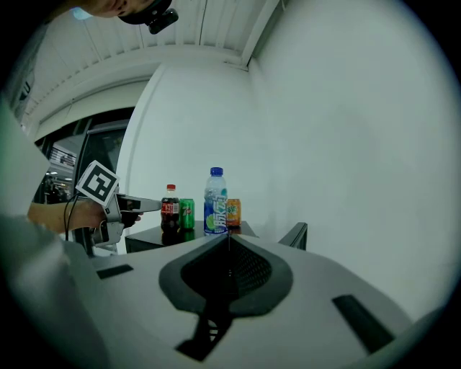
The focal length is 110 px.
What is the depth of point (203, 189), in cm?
65.5
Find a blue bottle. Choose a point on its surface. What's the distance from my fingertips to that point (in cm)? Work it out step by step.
Where the fingertips would meet: pixel (223, 232), depth ~ 10.7 cm
Blue bottle: pixel (215, 204), depth ~ 29.0 cm
Forward = object depth - fingertip depth = 29.0 - 10.7 = 18.3 cm
Right of the fingertips ~ -3.3 cm
Down from the fingertips ~ 1.0 cm
Distance = sqrt(forward**2 + right**2 + down**2) = sqrt(18.3**2 + (-3.3)**2 + 1.0**2) = 18.6 cm
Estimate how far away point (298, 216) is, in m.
0.519
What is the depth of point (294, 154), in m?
0.557
